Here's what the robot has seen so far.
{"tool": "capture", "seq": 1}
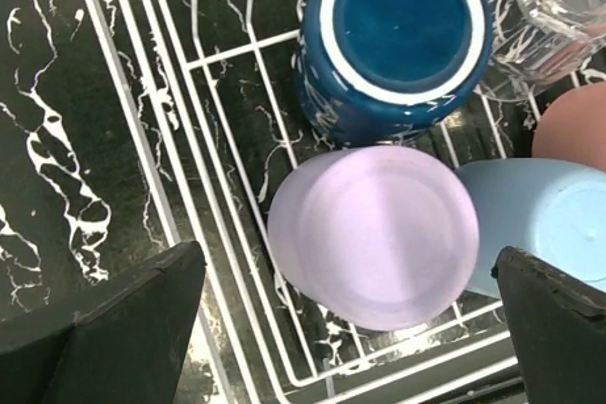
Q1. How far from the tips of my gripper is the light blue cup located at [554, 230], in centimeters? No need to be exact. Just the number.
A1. 9

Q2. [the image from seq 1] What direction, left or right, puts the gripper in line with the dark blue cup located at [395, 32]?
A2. right

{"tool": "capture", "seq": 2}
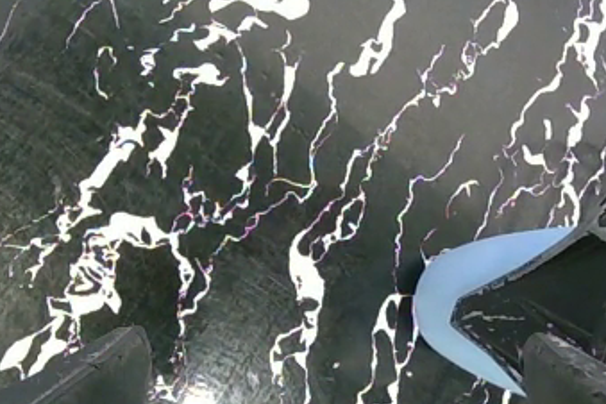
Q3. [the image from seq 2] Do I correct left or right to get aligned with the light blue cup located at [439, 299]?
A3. right

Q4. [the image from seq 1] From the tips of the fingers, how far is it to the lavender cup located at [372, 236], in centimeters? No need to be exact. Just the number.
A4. 2

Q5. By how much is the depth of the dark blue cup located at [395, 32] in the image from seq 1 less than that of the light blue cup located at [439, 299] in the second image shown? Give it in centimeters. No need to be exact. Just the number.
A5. 9

